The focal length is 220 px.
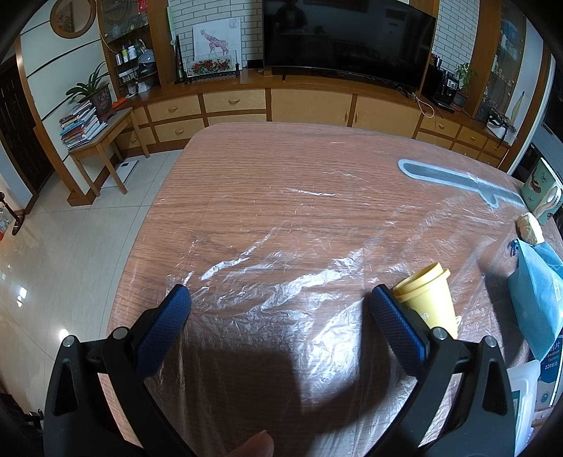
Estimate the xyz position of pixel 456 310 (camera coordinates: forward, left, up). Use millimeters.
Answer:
(103, -120, -55)

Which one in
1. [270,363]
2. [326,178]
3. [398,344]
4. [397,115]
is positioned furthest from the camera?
[397,115]

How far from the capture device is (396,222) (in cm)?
14.5

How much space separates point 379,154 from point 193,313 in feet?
0.693

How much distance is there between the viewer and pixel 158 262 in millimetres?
125

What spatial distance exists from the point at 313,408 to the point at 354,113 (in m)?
1.622

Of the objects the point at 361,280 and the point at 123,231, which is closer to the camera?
the point at 361,280

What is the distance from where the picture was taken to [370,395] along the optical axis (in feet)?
0.264

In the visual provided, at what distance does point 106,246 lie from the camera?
1008mm

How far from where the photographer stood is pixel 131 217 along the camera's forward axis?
1.139 m

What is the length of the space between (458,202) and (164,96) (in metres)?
1.721

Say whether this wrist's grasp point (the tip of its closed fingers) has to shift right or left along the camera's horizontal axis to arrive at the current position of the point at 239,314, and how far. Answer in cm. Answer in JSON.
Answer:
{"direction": "left", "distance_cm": 2.2}

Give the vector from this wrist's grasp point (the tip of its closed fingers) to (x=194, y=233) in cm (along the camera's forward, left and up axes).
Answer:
(0.7, 5.7, 3.2)

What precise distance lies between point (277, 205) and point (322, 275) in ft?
0.194

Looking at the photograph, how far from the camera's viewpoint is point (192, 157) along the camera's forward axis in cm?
18.9

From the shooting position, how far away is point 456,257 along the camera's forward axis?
126 millimetres

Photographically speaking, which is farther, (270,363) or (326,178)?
(326,178)

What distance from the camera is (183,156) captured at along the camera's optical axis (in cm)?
19.2

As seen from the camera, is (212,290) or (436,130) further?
(436,130)

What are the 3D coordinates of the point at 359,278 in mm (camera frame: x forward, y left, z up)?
(120, -47, -29)

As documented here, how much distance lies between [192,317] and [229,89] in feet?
4.908

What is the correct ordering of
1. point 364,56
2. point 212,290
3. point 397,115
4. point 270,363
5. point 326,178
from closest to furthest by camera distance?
point 270,363 → point 212,290 → point 326,178 → point 364,56 → point 397,115

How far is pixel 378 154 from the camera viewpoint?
193 millimetres

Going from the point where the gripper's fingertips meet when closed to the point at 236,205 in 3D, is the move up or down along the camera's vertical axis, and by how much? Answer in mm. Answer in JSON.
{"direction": "up", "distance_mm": 52}

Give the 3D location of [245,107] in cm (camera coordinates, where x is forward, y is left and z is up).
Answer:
(130.9, 23.6, 85.1)

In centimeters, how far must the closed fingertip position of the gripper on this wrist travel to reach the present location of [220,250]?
4.3

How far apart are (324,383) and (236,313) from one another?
6.0cm
